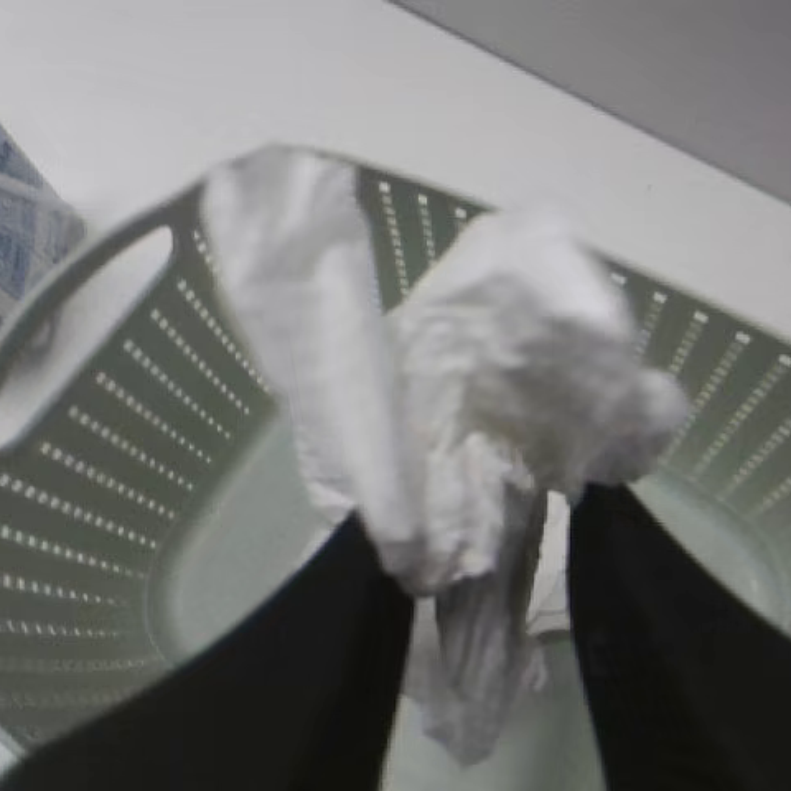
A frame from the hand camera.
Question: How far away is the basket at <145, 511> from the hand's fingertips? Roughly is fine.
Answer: 15 cm.

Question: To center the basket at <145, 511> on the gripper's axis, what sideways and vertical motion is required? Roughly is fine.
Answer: 10 cm left; 6 cm down.

